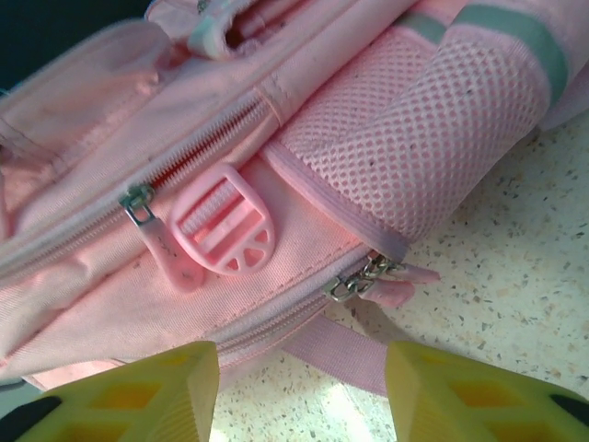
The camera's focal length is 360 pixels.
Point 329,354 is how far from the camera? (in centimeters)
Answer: 20.6 cm
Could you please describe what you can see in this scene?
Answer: A pink bag with zips, a plastic buckle and a mesh side pocket lies on a pale speckled surface. It looks a little worn, with some dark marks on the fabric. Two yellow gripper fingers reach in from the bottom edge of the view.
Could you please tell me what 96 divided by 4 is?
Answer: It's 24
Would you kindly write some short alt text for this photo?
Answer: Close-up of a pink backpack with a mesh side pocket on a speckled floor, seen from above a yellow gripper.
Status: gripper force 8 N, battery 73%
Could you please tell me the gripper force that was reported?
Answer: The reported gripper force is 8 N.
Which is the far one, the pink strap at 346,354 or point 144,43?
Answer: the pink strap at 346,354
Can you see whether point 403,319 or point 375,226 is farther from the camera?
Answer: point 403,319
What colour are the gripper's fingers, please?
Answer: Mostly yellow
